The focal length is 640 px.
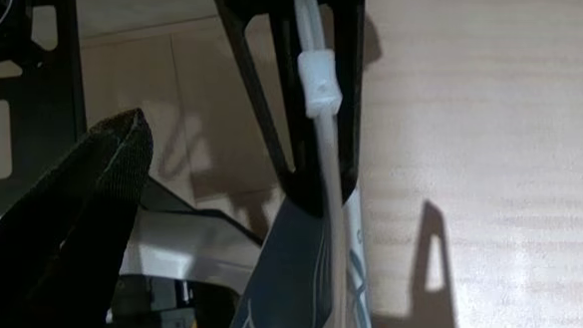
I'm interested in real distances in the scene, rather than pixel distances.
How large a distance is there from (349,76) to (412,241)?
0.149m

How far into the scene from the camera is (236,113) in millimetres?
1109

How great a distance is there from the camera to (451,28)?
310mm

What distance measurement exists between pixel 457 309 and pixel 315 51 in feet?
0.595

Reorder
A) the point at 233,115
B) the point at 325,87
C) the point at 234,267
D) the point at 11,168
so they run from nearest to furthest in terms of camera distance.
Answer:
the point at 325,87
the point at 11,168
the point at 234,267
the point at 233,115

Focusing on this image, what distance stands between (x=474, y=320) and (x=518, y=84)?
0.373ft

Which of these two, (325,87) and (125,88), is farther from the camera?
(125,88)

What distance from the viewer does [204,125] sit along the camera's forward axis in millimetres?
1108

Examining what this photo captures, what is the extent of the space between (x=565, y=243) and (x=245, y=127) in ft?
2.780

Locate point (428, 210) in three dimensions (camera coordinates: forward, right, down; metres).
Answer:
(0.293, 0.063, 0.021)

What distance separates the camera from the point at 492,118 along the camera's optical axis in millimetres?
300

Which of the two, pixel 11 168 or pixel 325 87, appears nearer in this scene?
pixel 325 87

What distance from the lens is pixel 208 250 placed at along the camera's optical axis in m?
0.806

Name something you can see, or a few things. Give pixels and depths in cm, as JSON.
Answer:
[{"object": "slider", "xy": [318, 82], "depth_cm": 13.8}]

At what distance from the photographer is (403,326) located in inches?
11.32

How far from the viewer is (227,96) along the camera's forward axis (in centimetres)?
111.7

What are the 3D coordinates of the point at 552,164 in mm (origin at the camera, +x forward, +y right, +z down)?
(294, 122, 0)

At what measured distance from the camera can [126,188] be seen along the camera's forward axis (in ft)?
0.345
